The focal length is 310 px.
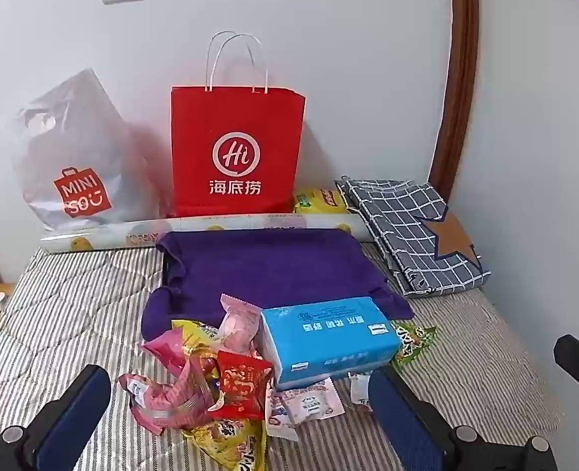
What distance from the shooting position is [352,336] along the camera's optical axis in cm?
33.1

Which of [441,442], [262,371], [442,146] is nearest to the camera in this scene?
[441,442]

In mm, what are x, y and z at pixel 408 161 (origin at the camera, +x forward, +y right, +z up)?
(795, 329, 207)

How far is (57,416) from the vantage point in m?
0.056

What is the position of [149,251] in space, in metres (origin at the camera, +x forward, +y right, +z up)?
(0.511, -0.248, -0.024)

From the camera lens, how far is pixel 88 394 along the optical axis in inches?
2.88

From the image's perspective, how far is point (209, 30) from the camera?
511 mm

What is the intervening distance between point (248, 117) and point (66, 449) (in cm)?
52.7

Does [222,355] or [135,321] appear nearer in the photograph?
[222,355]

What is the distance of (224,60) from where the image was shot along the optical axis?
552 millimetres

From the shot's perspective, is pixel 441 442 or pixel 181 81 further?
pixel 181 81

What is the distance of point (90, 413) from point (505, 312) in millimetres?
814

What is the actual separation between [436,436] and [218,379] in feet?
0.882

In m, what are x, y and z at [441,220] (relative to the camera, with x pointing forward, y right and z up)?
(0.669, 0.361, 0.044)

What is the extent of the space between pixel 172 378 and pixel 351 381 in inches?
8.19

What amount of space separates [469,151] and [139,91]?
80.7cm

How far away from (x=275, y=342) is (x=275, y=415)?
0.079m

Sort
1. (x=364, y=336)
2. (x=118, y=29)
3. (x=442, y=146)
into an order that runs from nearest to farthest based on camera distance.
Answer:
1. (x=364, y=336)
2. (x=118, y=29)
3. (x=442, y=146)

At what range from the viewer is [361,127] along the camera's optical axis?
0.713m

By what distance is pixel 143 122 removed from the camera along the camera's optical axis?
56.2cm

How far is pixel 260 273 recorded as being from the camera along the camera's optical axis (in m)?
0.495

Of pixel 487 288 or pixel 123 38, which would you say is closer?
pixel 123 38

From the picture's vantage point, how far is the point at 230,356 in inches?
11.25
